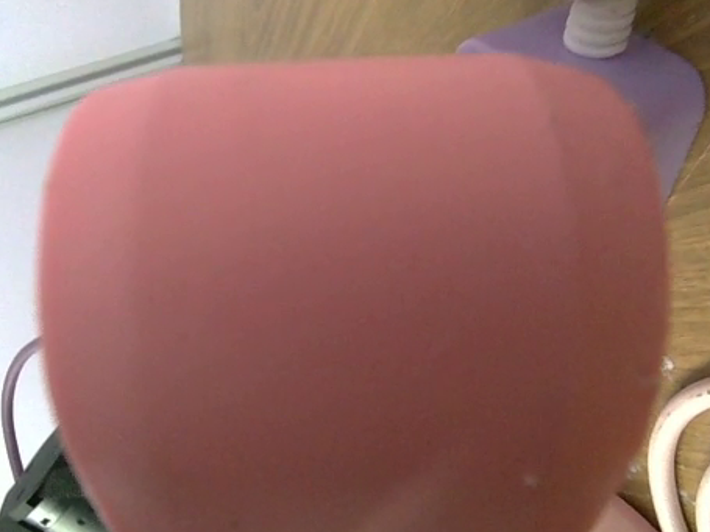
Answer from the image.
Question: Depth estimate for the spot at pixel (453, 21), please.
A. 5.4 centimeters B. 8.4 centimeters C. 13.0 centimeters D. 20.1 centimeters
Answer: D.

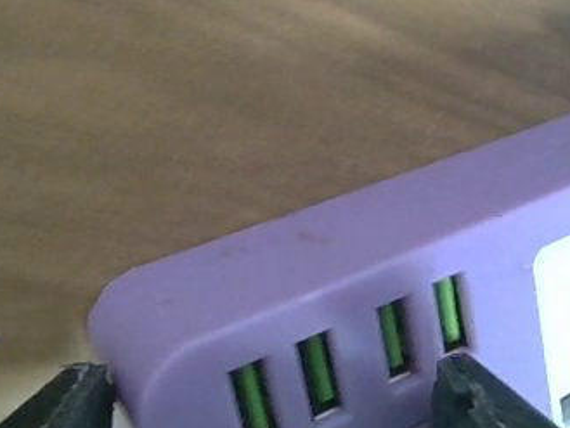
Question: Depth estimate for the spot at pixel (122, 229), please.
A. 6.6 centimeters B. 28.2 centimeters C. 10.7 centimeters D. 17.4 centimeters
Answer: C.

